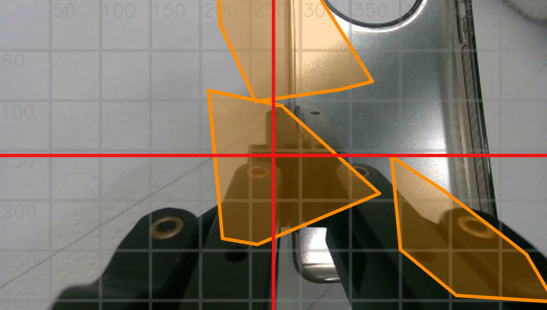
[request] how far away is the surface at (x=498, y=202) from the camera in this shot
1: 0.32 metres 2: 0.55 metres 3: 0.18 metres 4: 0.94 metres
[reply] 3
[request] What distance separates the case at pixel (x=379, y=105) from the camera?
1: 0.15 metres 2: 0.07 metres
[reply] 1
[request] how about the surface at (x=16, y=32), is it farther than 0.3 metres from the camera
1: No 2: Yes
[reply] 1
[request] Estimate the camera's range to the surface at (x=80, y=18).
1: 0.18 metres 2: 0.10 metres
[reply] 1
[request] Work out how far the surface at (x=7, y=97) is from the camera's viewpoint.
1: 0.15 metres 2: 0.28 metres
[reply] 1
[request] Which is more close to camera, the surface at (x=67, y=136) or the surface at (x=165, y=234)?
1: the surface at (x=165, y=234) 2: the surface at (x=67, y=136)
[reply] 1
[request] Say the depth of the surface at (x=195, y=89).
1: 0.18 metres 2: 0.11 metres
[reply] 1
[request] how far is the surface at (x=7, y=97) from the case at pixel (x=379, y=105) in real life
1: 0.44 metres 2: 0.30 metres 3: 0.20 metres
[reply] 3
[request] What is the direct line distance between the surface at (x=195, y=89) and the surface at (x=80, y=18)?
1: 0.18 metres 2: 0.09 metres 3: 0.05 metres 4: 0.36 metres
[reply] 2
